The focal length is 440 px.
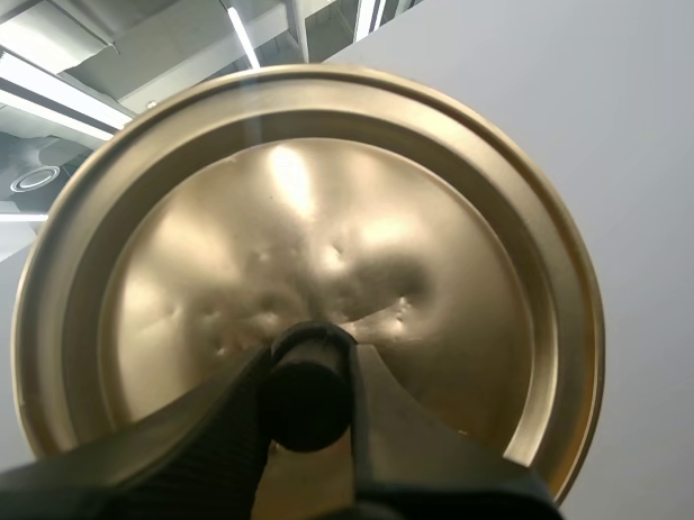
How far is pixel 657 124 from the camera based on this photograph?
1.140 feet

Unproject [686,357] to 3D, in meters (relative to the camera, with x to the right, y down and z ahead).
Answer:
(0.277, 0.080, 0.347)

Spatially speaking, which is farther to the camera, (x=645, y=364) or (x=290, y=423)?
(x=645, y=364)

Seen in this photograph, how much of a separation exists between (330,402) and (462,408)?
0.211ft

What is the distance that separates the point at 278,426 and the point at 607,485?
1.174ft

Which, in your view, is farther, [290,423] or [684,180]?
[684,180]

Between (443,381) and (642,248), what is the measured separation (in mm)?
292

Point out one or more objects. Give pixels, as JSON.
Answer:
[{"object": "lid", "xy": [327, 246]}]

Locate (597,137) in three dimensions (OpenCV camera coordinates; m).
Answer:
(0.205, -0.100, 0.348)

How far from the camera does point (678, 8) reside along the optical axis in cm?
34.8

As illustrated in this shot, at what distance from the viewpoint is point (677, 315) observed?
0.349 meters

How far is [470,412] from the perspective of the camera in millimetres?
151

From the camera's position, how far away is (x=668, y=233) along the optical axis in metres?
0.348

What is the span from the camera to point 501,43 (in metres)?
0.351

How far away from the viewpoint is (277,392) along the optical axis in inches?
4.25

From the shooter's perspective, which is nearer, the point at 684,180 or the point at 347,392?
the point at 347,392

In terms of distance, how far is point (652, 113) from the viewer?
348mm

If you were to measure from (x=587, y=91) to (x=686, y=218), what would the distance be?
5.21 inches
